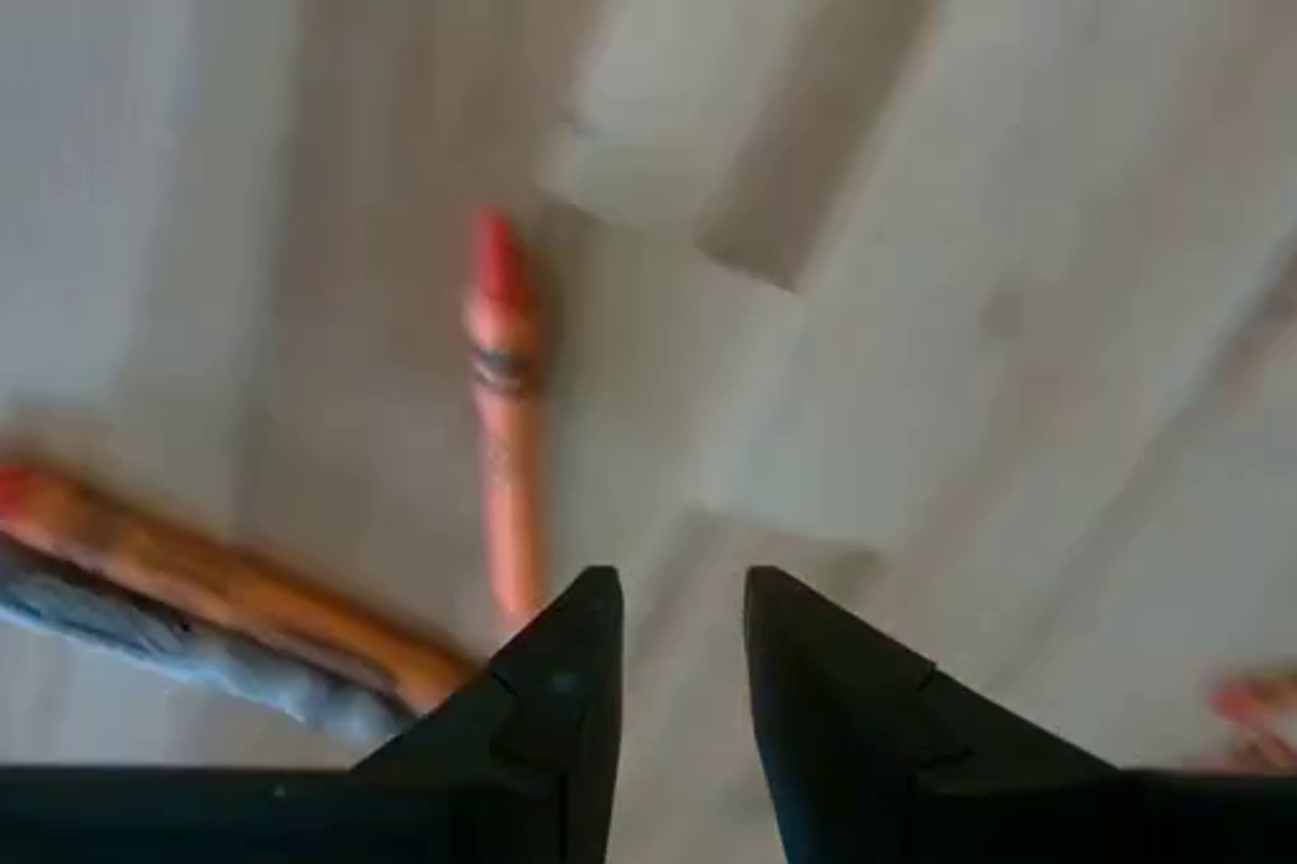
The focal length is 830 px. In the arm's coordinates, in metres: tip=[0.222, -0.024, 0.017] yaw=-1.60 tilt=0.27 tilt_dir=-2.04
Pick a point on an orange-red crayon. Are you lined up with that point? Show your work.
Orange-red crayon: at (171, 564)
Going straight down, the gripper lands at: (629, 492)
Gap right in the picture ≈ -0.069 m
Gap up in the picture ≈ 0.001 m
Picture right, in the arm's axes = (cos(yaw), sin(yaw)) = (cos(-1.60), sin(-1.60)) = (-0.029, -1.000)
Picture up, in the arm's axes = (-sin(yaw), cos(yaw)) = (1.000, -0.029)
Move = gap right × picture right + gap up × picture up = -0.069 × (-0.029, -1.000) + 0.001 × (1.000, -0.029) = (0.003, 0.069) m
Target = tip + move = (0.222, -0.024) + (0.003, 0.069) = (0.225, 0.045) m
Distance to move = √(0.003² + 0.069²) = 0.069 m
Lined up (within 0.02 m)? 0.069 ≥ 0.02, so no
